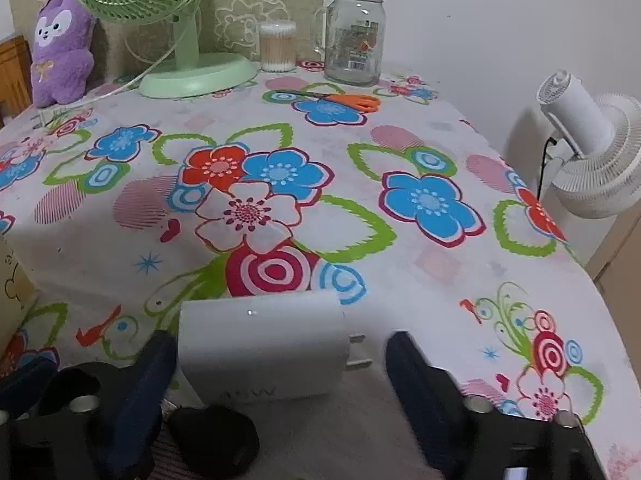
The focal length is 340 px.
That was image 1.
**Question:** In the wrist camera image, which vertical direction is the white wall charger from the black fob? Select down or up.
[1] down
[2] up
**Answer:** 2

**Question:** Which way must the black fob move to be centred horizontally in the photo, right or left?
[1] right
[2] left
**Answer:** 1

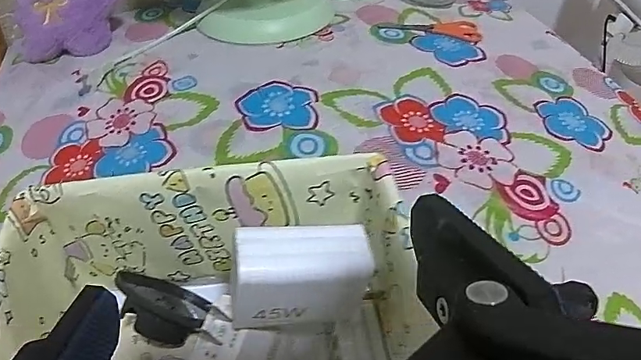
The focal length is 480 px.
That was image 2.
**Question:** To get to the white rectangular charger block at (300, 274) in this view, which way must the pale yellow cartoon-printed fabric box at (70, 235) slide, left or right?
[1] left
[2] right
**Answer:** 2

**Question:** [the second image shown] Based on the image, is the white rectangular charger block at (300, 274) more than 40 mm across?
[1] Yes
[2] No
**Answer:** 1

